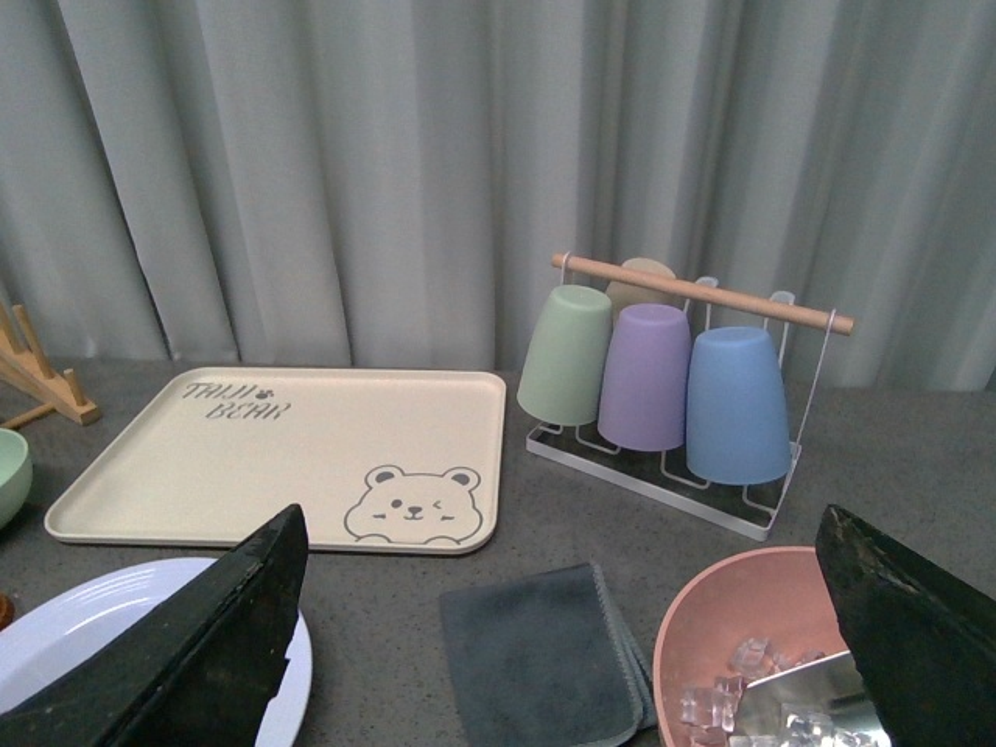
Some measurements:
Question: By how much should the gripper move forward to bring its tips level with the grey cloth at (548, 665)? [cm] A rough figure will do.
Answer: 18 cm more.

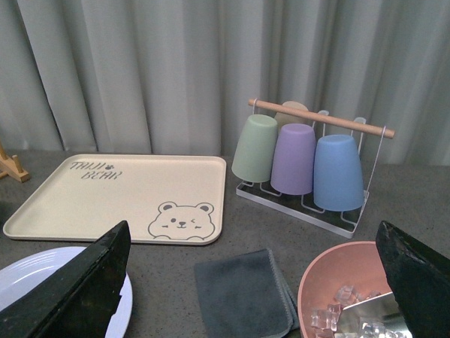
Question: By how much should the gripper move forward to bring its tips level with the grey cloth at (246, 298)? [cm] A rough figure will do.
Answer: 18 cm more.

